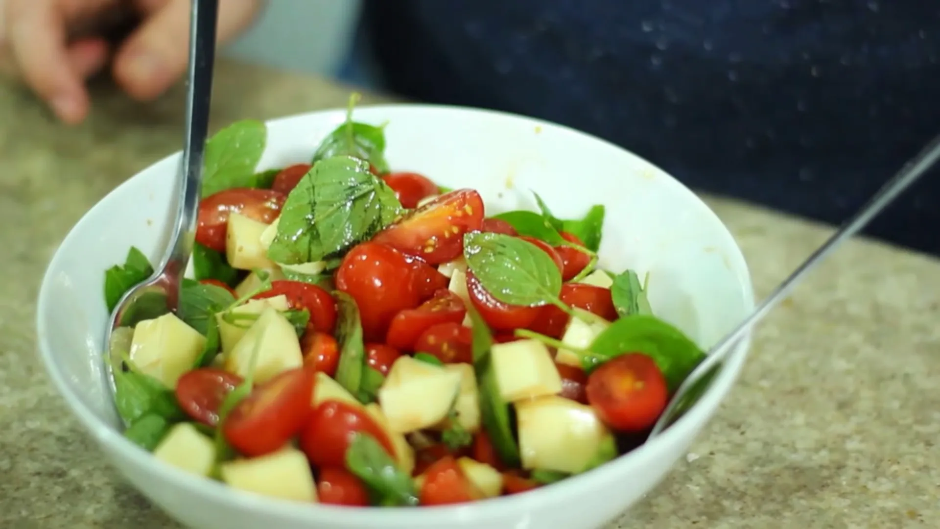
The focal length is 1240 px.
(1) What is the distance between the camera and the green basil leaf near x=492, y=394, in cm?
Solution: around 35.6 centimetres
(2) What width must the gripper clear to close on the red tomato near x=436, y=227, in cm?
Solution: around 2.1 centimetres
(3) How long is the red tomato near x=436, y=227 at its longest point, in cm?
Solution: around 3.8 centimetres
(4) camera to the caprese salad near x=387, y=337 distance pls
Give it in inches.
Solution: around 15.5 inches
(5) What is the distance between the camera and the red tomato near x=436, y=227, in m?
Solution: around 0.414 metres
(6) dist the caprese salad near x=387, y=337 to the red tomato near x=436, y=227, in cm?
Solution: around 4.3 centimetres
